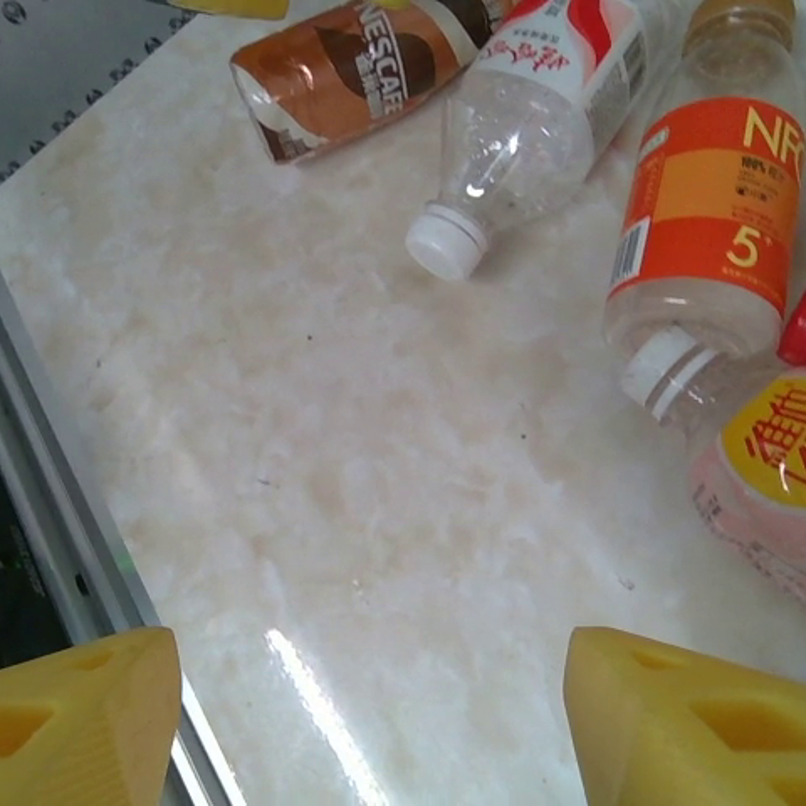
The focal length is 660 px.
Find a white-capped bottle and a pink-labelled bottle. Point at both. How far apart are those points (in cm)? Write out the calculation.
White-capped bottle: at (546, 96), depth ≈ 25.5 cm
Pink-labelled bottle: at (796, 474), depth ≈ 18.2 cm
Offset across the image ≈ 14.8 cm
Depth offset = 25.5 - 18.2 = 7.3 cm
Total distance = √(offset across the image² + depth offset²) = √(14.8² + 7.3²) = 16.5 cm
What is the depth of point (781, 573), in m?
0.195
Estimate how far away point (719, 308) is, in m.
0.212
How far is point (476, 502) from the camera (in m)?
0.275
